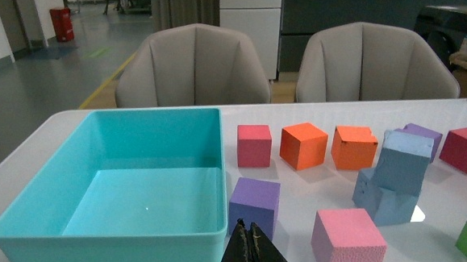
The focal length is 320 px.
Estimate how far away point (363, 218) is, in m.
0.38
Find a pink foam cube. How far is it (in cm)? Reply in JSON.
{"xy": [348, 242], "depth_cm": 34.4}
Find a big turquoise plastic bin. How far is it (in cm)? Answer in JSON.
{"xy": [122, 215], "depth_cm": 48.3}
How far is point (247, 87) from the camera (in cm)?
97.8
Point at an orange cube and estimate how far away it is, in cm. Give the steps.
Location: (302, 141)
Opposite edges: (301, 169), (306, 122)
Size in the image = √((306 - 301)² + (169 - 122)²) = 47 px
Actual size ≈ 8.7 cm
Distance from the camera = focal length × actual size / size in the image = 320 × 8.7 / 47 = 59.2 cm
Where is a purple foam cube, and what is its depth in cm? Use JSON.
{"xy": [254, 199], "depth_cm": 41.0}
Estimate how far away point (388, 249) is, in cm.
41.6
